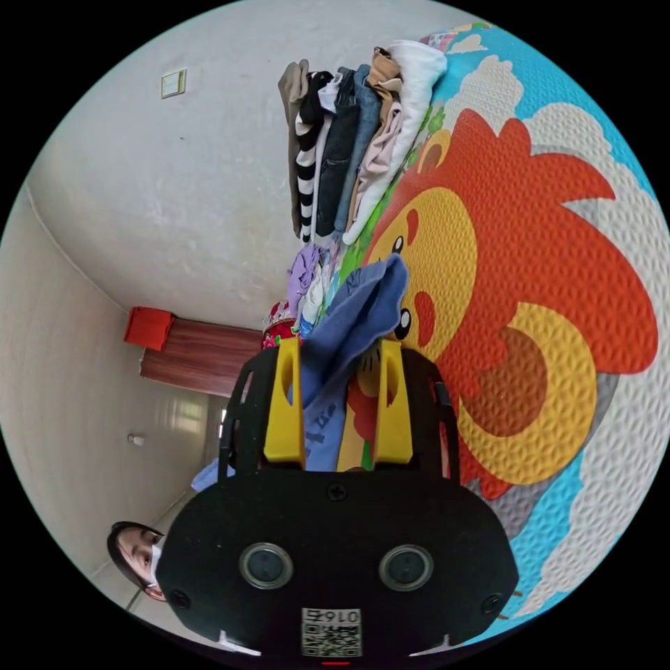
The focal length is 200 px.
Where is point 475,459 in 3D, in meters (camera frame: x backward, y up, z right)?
(-0.084, -0.069, 0.080)

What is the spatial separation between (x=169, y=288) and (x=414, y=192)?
1892 millimetres

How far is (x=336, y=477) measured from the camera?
0.05m

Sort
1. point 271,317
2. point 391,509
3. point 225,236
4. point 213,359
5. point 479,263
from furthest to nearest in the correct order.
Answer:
point 213,359, point 271,317, point 225,236, point 479,263, point 391,509

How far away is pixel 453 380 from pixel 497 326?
0.05 metres

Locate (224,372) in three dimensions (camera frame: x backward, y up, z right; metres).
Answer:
(-1.792, -0.325, -1.149)

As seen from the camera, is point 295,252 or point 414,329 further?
point 295,252

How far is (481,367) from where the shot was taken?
9.6 centimetres

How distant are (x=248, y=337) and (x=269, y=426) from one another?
82.87 inches

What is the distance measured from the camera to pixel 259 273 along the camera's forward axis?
3.901 ft

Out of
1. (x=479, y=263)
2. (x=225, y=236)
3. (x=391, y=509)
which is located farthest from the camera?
(x=225, y=236)

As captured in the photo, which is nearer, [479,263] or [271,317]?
[479,263]

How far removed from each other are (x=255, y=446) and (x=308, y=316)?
34.62 inches

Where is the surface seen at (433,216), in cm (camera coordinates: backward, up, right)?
(-15.4, 11.9, 9.2)

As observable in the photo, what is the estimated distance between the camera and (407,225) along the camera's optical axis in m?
0.20

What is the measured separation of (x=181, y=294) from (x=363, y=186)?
5.848ft

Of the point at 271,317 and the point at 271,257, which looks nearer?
the point at 271,257

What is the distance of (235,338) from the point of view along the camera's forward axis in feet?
6.30

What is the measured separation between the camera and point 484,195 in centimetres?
9.0

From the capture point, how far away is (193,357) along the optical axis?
1736mm

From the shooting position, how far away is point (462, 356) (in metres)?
0.11

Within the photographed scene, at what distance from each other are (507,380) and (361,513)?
0.306 feet

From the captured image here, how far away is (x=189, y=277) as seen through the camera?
1.16 metres
